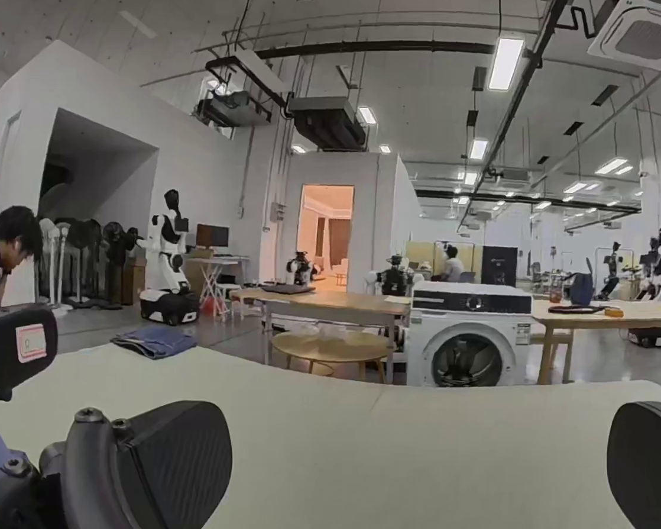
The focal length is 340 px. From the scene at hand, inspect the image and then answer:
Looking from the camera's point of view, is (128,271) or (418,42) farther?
(128,271)

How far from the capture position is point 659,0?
122.4cm

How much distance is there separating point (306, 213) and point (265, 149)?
162.6 centimetres

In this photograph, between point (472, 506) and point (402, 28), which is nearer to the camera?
point (472, 506)

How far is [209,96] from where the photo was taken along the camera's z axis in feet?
18.977

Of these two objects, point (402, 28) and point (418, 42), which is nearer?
point (418, 42)

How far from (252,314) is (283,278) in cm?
210.7

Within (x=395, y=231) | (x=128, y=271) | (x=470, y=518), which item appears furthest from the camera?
(x=395, y=231)

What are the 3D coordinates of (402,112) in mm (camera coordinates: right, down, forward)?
(1917, -4387, 8860)

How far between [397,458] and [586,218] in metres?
9.241

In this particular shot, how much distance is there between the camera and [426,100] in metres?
7.948

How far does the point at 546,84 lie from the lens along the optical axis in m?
5.825

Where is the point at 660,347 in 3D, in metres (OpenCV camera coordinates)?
(3.923, 1.156, 2.646)

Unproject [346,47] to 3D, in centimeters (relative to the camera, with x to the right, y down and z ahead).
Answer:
(6.3, -284.3, 386.8)

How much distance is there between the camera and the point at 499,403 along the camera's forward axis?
856 mm

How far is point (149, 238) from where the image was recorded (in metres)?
3.918

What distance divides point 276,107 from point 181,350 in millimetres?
6404

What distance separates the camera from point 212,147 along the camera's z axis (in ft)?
19.450

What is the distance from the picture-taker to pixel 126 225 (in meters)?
4.966

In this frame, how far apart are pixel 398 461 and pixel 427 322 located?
97.4 centimetres

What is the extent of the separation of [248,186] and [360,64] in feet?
12.241

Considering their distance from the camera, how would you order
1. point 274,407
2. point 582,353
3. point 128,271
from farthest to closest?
1. point 128,271
2. point 582,353
3. point 274,407

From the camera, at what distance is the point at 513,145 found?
830.9 cm
